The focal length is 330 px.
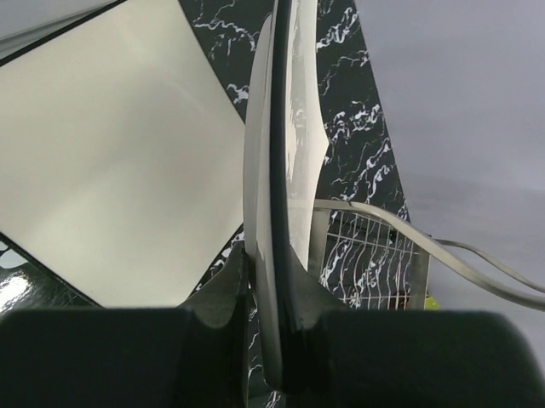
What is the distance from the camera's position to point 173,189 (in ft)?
0.991

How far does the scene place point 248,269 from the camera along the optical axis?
116 millimetres

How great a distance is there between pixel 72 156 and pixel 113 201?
44 mm

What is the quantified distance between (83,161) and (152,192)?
60 millimetres

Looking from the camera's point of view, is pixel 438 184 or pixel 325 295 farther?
pixel 438 184

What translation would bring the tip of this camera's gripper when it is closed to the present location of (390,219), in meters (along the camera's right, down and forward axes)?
(0.104, -0.008, 0.142)

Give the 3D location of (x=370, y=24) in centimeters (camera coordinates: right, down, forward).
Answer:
(15.7, -29.7, 53.3)

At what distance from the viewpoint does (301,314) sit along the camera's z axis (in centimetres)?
7.5

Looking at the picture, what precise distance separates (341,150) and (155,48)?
31.5 centimetres

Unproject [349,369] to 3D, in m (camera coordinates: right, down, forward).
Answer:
(0.009, 0.019, 0.039)

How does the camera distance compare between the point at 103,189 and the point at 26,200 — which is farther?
the point at 103,189

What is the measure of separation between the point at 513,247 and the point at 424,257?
184 millimetres

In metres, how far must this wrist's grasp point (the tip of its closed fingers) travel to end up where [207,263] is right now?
0.199

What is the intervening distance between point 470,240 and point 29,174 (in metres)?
0.748

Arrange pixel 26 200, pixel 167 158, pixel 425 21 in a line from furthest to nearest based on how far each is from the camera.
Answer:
pixel 425 21 > pixel 167 158 > pixel 26 200

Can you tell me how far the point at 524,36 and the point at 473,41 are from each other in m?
0.058

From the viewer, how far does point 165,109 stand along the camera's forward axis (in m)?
0.293

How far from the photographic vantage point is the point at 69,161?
0.782 feet

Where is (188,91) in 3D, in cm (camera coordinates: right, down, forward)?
(-7.9, -10.8, 30.9)

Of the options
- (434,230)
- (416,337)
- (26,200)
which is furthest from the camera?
(434,230)

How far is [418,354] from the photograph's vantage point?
0.031m

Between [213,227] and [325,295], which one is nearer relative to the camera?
[325,295]

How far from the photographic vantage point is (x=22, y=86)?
0.708 feet

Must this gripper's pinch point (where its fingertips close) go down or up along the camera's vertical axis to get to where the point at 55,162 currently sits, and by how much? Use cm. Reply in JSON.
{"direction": "up", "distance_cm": 5.1}

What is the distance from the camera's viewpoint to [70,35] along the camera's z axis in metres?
0.235

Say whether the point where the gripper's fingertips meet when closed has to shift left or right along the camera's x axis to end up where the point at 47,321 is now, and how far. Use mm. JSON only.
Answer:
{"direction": "left", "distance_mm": 21}

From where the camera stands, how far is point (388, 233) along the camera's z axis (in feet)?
2.156
